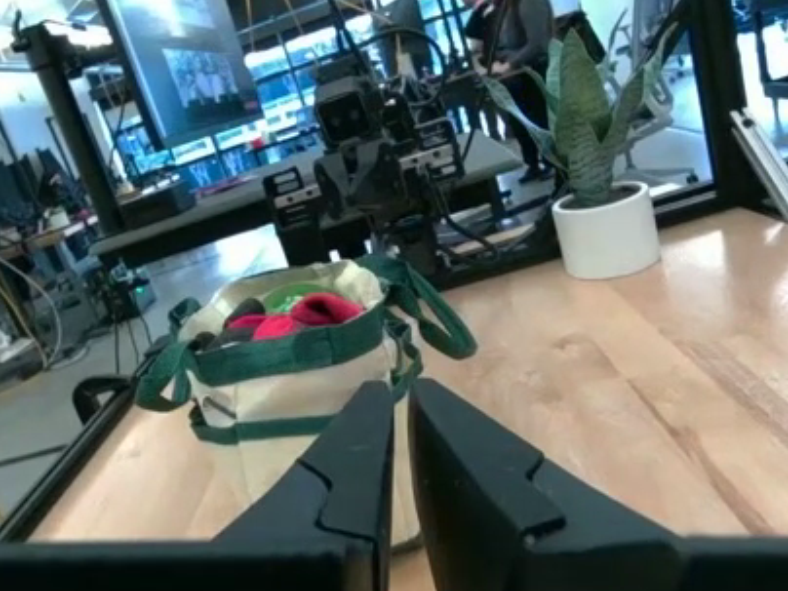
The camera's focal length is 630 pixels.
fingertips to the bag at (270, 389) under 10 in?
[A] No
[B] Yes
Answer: B
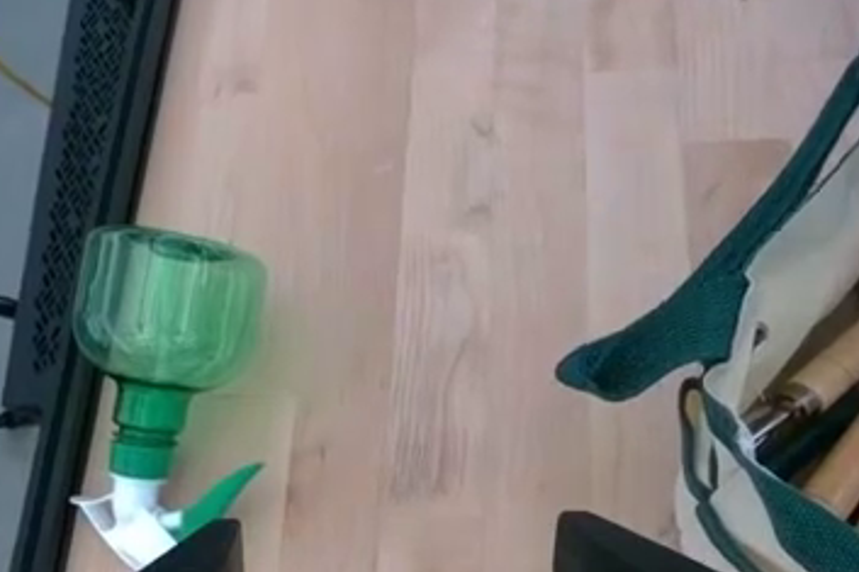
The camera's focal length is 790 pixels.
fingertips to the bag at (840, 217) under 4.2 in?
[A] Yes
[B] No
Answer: B
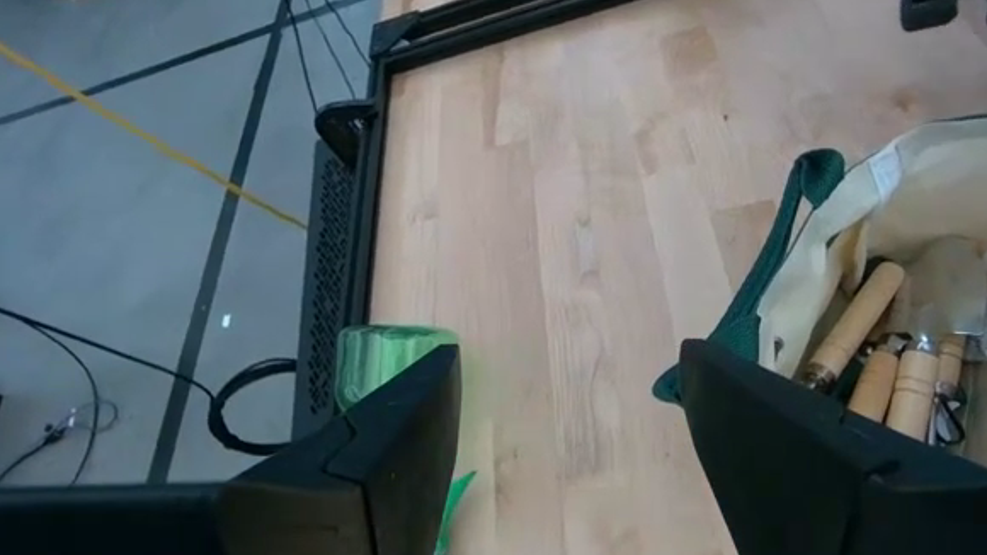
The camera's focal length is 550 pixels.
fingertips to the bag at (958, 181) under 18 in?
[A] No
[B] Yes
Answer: B
